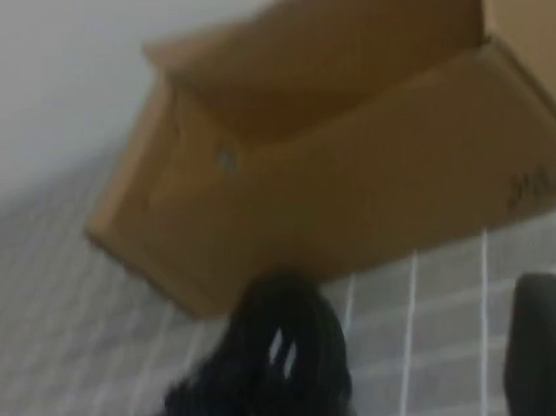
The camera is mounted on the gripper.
**Question:** Quick sanity check: the box at <377, 171> more than 780 mm out from the camera?
**Answer:** Nope.

**Question:** Say how far the shoe at <245, 394> is from the box at <377, 171>. Use a full sentence.
**Answer:** The distance separating the shoe at <245, 394> and the box at <377, 171> is roughly 159 mm.

**Question:** camera to the shoe at <245, 394> distance pls
Use a full sentence.
**Answer:** The depth of the shoe at <245, 394> is 491 mm.

**Question:** Which is the more distant of the surface at <395, 24> and the surface at <401, 170>? Use a full sentence.
**Answer:** When the surface at <395, 24> and the surface at <401, 170> are compared by camera distance, the farther is the surface at <395, 24>.

**Question:** From where this photo was taken, how far away is the surface at <418, 361>? Use a full sentence.
**Answer:** The depth of the surface at <418, 361> is 451 mm.

**Question:** Would the surface at <32, 121> be more than 600 mm from the camera in this shot?
**Answer:** Yep.

